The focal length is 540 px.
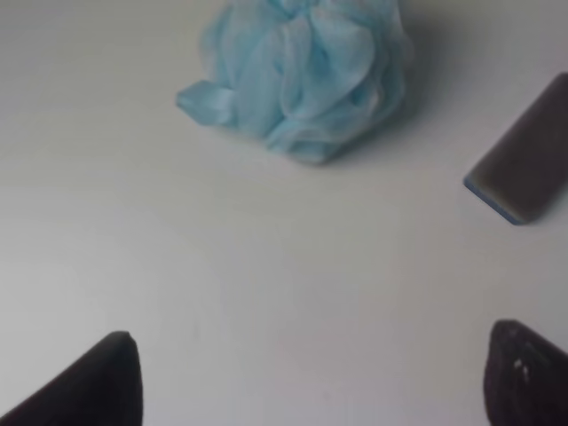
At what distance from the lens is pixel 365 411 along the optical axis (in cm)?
37.0

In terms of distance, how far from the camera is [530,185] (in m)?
0.390

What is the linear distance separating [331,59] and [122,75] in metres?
0.186

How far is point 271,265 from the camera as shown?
390 millimetres

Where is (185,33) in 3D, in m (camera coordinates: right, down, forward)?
(-0.077, -0.140, 0.430)

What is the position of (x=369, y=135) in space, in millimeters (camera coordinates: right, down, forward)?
(66, -57, 410)

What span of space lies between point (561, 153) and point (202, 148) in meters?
0.262

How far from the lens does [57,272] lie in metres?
0.390

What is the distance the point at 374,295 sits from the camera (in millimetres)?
385

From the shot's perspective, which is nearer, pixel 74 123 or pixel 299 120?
pixel 299 120

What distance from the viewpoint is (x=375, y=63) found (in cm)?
32.7

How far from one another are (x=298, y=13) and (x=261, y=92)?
5.1 cm

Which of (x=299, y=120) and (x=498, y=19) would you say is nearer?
(x=299, y=120)

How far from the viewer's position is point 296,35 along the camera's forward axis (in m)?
0.312

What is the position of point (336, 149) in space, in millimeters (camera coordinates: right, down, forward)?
(37, -42, 375)

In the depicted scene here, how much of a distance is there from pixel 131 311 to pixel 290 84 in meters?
0.194

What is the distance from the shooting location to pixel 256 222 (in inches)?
15.60

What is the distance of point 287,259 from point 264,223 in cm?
3.2

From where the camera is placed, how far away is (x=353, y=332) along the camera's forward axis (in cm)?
38.0

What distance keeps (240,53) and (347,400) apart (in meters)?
0.240
